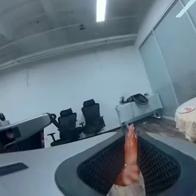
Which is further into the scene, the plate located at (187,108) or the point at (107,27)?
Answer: The point at (107,27)
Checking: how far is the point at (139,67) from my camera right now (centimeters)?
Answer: 337 centimeters
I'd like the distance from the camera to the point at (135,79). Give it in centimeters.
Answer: 336 centimeters
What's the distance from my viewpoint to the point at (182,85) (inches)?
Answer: 71 inches
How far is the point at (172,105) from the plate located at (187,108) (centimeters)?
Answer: 185 centimeters
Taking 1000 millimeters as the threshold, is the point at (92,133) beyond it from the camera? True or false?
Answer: True
